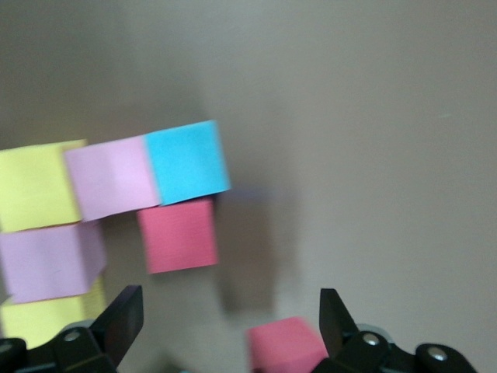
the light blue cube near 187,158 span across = 5.8 cm
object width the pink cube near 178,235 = 6.1 cm
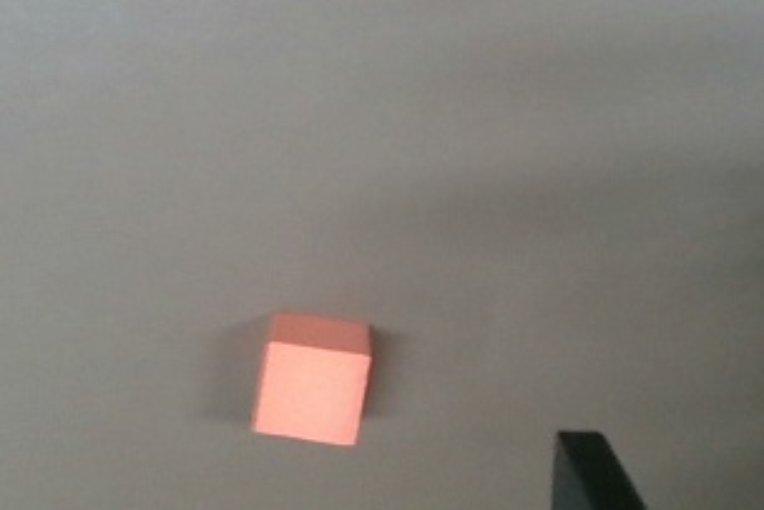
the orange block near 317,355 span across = 6.5 cm
